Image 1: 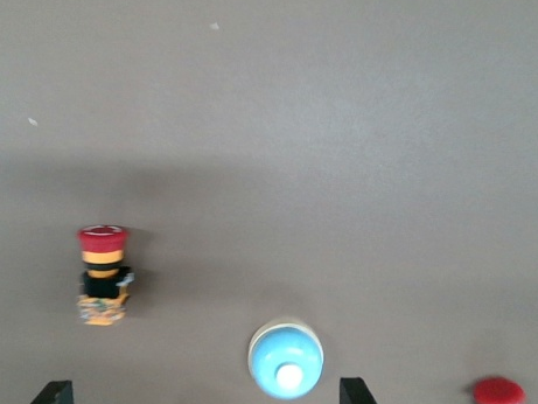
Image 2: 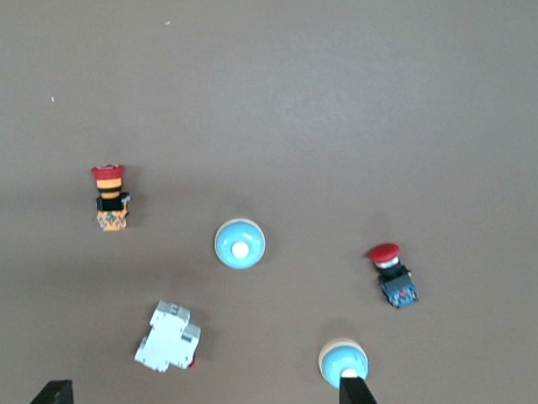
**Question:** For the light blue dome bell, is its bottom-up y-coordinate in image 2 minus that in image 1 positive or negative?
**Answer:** positive

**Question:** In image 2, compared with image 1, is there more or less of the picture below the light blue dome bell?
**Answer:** more

